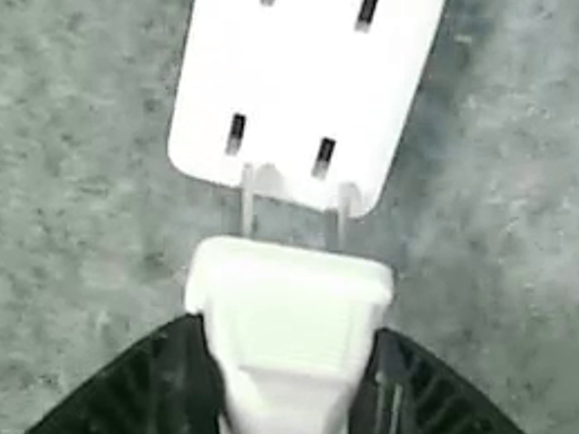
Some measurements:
### Could you check which is nearer to the camera, the outlet located at <318, 30> or the spot at <90, 262>?
I'd say the outlet located at <318, 30>.

### Report the depth value at the white plug located at <287, 334>.
That's 126mm.

### Camera distance of the spot at <244, 90>?
It's roughly 133mm from the lens.

### Farther one, the spot at <372, 392> or the spot at <43, 285>?
It would be the spot at <43, 285>.

### For this image, determine the depth of the spot at <463, 10>.
Maybe 139mm.

### Estimate the distance from the camera to the spot at <253, 347>.
Maybe 126mm.

### How far away does the spot at <331, 99> sit from the point where this was shot?
Maybe 131mm.

